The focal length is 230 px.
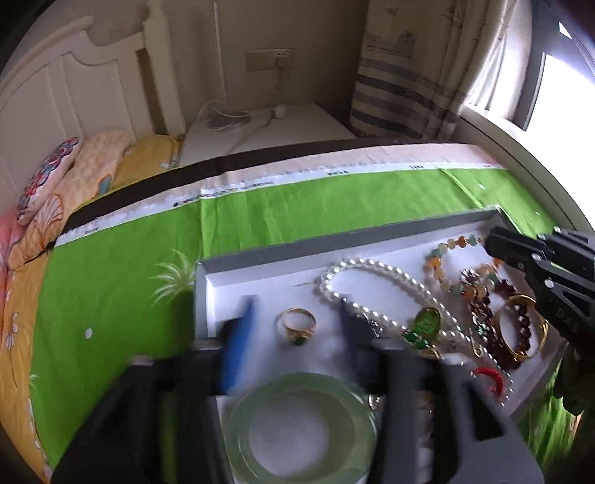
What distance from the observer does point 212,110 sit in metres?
0.739

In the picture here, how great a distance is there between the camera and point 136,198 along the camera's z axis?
229 millimetres

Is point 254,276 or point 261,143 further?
point 261,143

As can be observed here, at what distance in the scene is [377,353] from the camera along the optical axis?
7.4 centimetres

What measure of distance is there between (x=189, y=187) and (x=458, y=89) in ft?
1.957

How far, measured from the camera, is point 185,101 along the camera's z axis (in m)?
0.680

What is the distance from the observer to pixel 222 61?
59.0cm

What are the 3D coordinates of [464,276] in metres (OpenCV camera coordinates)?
(0.145, 0.027, 0.159)

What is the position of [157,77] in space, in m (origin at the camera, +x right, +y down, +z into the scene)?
(-0.493, -0.591, 0.535)

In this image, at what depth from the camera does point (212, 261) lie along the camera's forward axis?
0.465ft

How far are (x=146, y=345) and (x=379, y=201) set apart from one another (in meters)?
0.247

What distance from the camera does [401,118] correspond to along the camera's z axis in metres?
0.598

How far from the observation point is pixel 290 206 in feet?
0.716

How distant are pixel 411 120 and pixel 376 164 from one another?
50.4 cm

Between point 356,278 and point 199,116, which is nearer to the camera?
point 356,278
